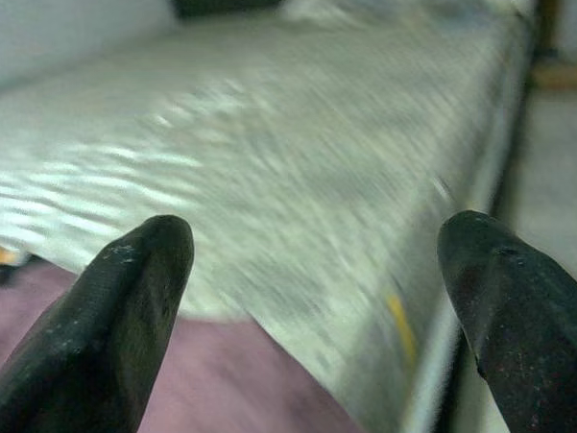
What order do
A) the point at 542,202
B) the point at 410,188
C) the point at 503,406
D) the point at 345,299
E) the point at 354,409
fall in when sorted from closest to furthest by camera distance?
the point at 503,406 → the point at 354,409 → the point at 345,299 → the point at 410,188 → the point at 542,202

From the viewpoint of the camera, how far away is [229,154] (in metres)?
0.53

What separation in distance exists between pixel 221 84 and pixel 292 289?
0.64 metres

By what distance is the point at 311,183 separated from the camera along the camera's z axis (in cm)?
42.2

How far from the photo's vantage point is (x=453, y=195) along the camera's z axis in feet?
1.25

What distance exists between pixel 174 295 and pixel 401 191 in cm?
32.3

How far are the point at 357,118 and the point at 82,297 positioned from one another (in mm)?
520

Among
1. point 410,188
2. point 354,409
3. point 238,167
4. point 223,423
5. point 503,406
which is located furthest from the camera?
point 238,167

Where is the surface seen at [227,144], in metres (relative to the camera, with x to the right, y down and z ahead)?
(-0.086, -0.102, 0.555)

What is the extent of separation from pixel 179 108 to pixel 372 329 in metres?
0.62

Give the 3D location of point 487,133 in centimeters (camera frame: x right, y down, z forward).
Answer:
(25.3, -10.5, 49.4)

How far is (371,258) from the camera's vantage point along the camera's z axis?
312 millimetres

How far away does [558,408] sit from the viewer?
60mm

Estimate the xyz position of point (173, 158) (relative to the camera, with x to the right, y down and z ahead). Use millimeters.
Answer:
(-160, -80, 548)

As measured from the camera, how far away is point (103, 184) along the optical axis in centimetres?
52.3

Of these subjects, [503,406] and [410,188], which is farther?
[410,188]

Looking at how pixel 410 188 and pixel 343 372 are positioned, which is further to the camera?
pixel 410 188

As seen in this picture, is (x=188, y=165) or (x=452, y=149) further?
(x=188, y=165)

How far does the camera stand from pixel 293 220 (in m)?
0.37

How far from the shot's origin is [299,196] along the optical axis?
0.41 meters

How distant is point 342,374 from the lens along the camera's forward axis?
238 millimetres

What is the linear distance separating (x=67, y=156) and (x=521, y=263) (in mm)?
698

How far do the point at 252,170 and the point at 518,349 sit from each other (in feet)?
1.38
